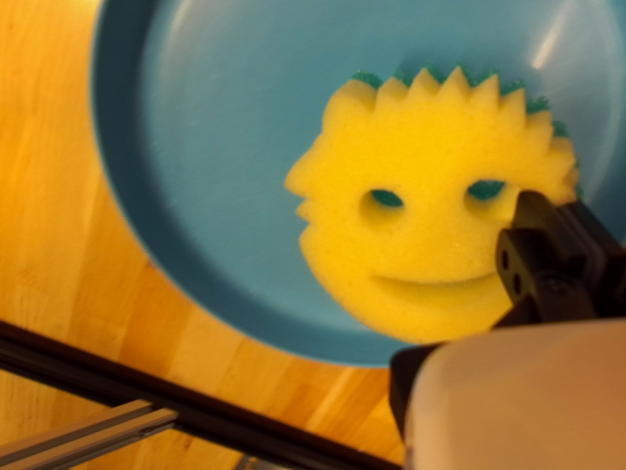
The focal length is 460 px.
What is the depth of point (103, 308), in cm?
29.6
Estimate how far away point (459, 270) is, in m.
0.165
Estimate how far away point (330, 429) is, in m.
0.347
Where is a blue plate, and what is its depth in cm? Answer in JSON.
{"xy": [220, 71], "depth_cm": 21.0}
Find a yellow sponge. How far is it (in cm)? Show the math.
Position in the image: (410, 176)
Endpoints: (353, 315), (495, 75)
Size in pixels = sqrt((495 - 353)^2 + (315 - 75)^2) = 279 px
Real size ≈ 9.8 cm
Distance from the camera = focal length * real size / size in pixels = 460 * 9.8 / 279 = 16.2 cm
